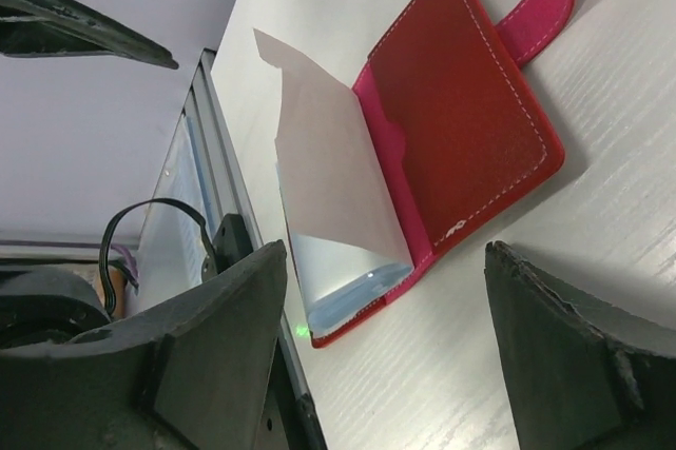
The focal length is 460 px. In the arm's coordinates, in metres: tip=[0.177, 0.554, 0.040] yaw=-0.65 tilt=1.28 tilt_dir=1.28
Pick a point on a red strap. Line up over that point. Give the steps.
Red strap: pixel (533, 23)
Where the gripper would land: (428, 253)
Gap right in the image ≈ 0.045 m
Gap up in the image ≈ 0.071 m
Image right, in the arm's axes = (cos(yaw), sin(yaw)) = (cos(-0.65), sin(-0.65)) = (0.796, -0.605)
Image up, in the arm's axes = (-sin(yaw), cos(yaw)) = (0.605, 0.796)
Move = gap right × image right + gap up × image up = 0.045 × (0.796, -0.605) + 0.071 × (0.605, 0.796) = (0.079, 0.029) m
Target = tip + move = (0.177, 0.554) + (0.079, 0.029) = (0.256, 0.583) m
Distance to move = √(0.079² + 0.029²) = 0.084 m
Already lined up (within 0.02 m)? 0.084 ≥ 0.02, so no
